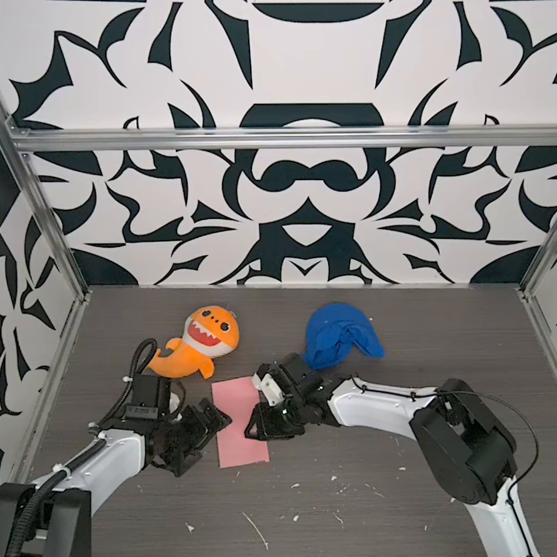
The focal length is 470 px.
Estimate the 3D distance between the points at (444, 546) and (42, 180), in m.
1.104
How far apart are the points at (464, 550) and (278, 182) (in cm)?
82.5
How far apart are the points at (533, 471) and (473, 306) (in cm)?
76.2
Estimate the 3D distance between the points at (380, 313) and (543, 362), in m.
0.399
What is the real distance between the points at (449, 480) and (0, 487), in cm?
49.2
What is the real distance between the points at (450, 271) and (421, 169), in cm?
33.2
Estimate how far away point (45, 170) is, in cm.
102.0
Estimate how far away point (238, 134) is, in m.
0.964
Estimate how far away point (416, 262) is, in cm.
124.0
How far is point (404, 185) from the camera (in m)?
1.070
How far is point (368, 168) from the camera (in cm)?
103.9
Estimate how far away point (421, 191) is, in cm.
109.2
